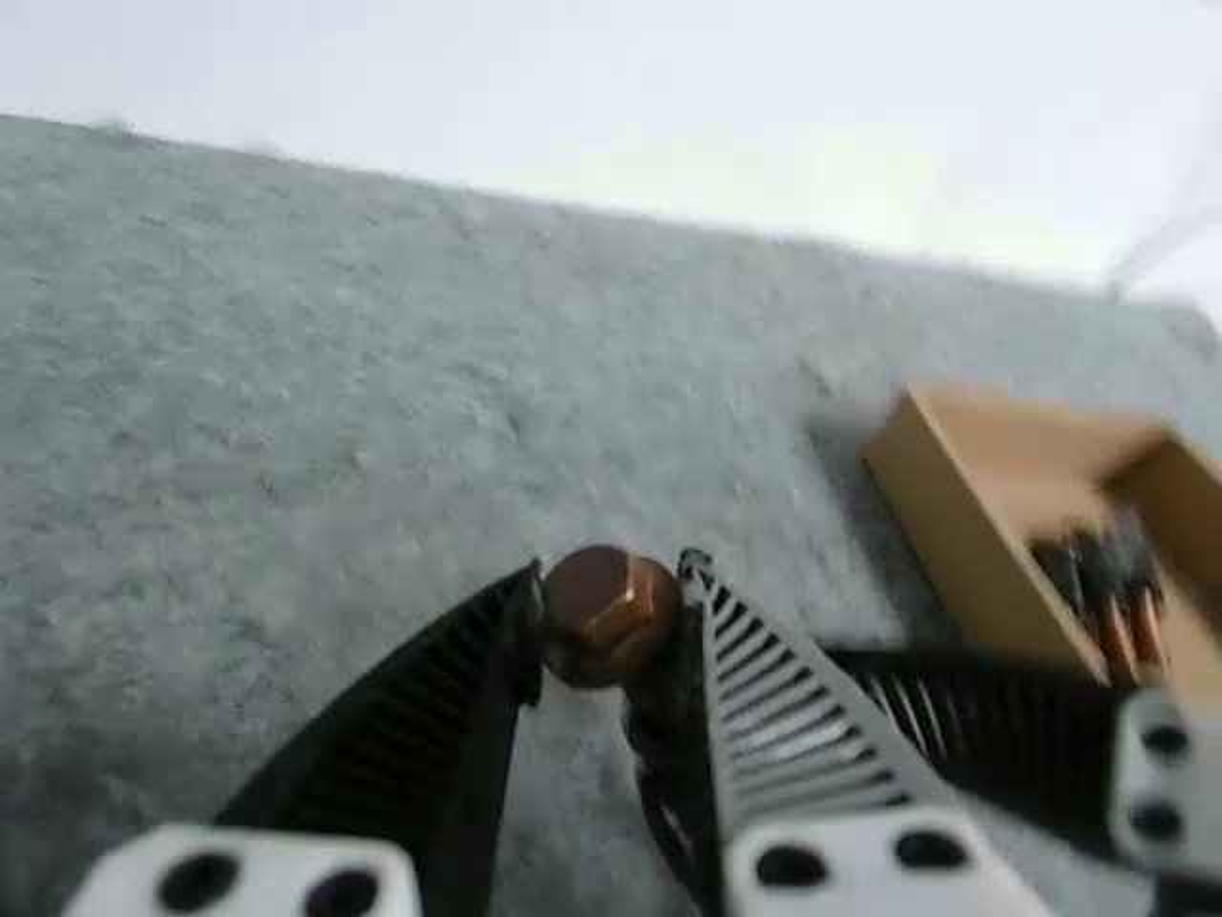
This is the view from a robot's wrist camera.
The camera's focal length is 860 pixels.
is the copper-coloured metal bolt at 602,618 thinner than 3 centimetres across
Yes.
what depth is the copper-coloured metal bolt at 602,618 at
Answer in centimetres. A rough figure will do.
12 centimetres.
